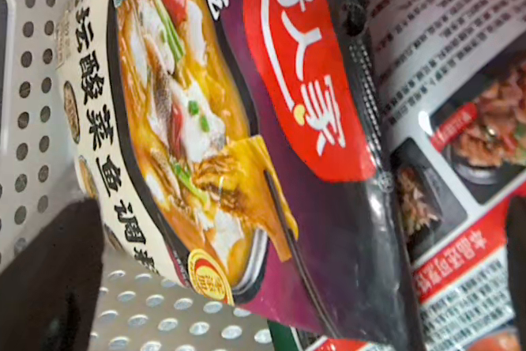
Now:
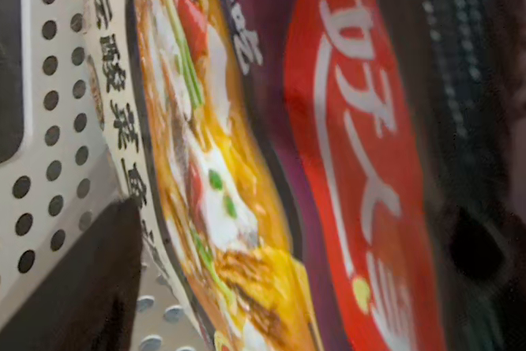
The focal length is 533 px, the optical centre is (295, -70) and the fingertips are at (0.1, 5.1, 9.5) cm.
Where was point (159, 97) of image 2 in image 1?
[140, 77]
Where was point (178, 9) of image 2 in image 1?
out of view
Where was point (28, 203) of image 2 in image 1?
out of view
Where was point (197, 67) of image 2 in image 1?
[179, 31]
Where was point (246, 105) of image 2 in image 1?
[217, 39]
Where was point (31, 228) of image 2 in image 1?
[0, 231]
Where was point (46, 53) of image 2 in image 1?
[23, 79]
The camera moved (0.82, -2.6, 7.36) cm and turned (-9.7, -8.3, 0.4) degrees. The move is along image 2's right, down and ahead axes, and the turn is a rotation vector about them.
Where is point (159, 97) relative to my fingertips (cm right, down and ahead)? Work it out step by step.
In image 1: (140, 77)
Lens distortion: small
With the camera's turn undone = (140, 77) rotated by (9.7, 8.3, -0.4) degrees = (225, -19)
Disparity in y = -19 − 97 = -116 px
Pixels from centre = -19 − (-70) = 51 px
Depth = (focal length × move down − pixels from centre × move ahead) / disparity = (533 × (-2.6) − 51 × 7.36) / (-116) = (-1385.8 − 375.36) / (-116) = -1761.16 / (-116) = 15.2 cm
Right of the camera ≈ -3.9 cm
Down from the camera ≈ 4.4 cm
From the fingertips = (right, down, depth) − fingertips = (-3.9, 4.4, 15.2) − (0.1, 5.1, 9.5) = (-4.0, -0.7, 5.7) cm
Between the fingers? no
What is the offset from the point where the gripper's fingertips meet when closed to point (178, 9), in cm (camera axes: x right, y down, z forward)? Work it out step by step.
In image 1: out of view, so can't triangulate
Estimated depth ≈ 12.8 cm
Right of the camera = (x − centre x) × depth / focal length = (178 − 295) × 12.8 / 533 = -2.8 cm
Down from the camera = (y − centre y) × depth / focal length = (9 − (-70)) × 12.8 / 533 = 1.9 cm
From the fingertips = (right, down, depth) − fingertips = (-2.8, 1.9, 12.8) − (0.1, 5.1, 9.5) = (-2.9, -3.2, 3.3) cm
Between the fingers? no
